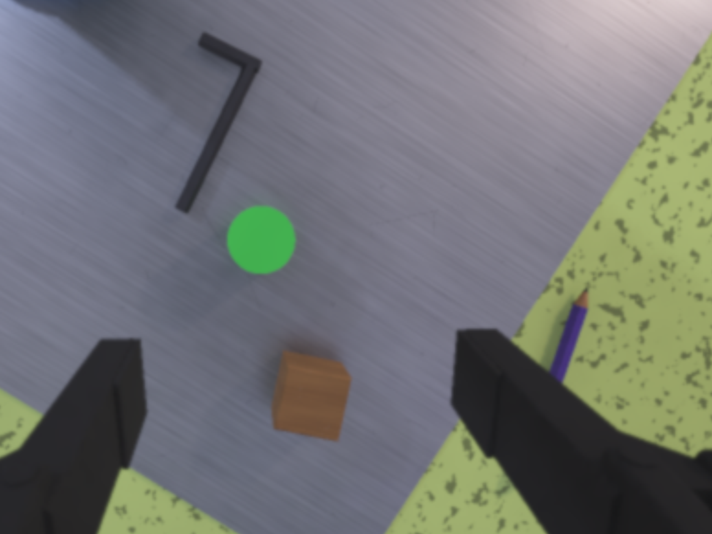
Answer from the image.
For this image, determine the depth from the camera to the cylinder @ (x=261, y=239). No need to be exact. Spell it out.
twenty-two centimetres
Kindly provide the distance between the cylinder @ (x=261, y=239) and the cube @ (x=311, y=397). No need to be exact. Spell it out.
seven centimetres
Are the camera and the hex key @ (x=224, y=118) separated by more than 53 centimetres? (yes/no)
no
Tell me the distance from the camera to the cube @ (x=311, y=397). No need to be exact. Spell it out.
twenty-three centimetres
